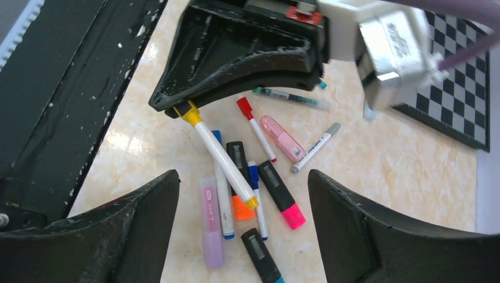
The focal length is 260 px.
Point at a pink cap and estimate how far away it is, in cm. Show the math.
Pixel: (292, 214)
Endpoints: (288, 208), (300, 226)
Apparent span = √((300 − 288)² + (226 − 208)²) = 22 px
True span ≈ 3.1 cm
Depth = focal length × true span ÷ apparent span = 260 × 3.1 ÷ 22 = 36.6 cm
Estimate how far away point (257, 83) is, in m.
0.190
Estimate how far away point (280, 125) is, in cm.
39.9
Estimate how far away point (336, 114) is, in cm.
44.3
